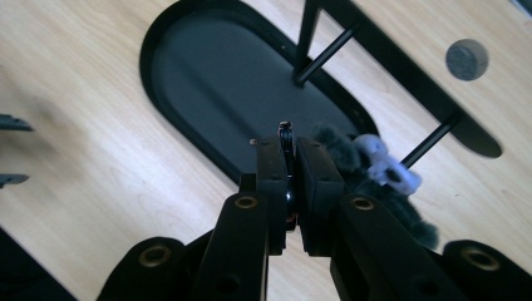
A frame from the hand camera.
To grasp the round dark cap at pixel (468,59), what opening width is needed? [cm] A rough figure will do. 5 centimetres
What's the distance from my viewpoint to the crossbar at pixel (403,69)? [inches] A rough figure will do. 5 inches
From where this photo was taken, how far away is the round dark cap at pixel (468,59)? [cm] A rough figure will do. 32 centimetres
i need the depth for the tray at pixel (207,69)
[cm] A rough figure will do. 32 centimetres
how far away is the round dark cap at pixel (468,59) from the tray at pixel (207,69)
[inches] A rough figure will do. 12 inches
